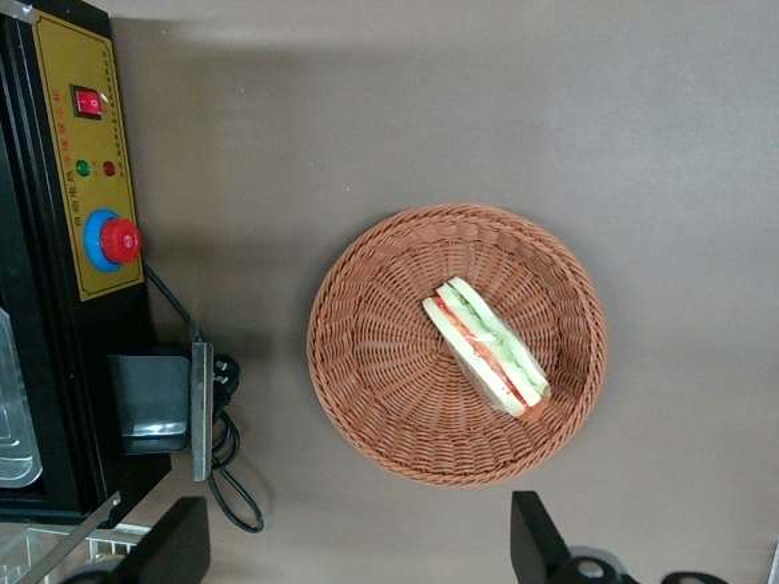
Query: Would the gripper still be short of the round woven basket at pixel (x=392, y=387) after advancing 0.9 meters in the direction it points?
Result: No
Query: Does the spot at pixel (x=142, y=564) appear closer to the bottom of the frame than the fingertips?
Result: Yes
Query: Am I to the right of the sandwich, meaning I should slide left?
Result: No
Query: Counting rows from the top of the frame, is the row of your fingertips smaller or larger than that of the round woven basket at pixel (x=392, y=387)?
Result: Larger
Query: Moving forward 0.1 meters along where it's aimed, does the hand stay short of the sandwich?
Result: Yes
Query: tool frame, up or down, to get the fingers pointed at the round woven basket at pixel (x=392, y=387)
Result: Down
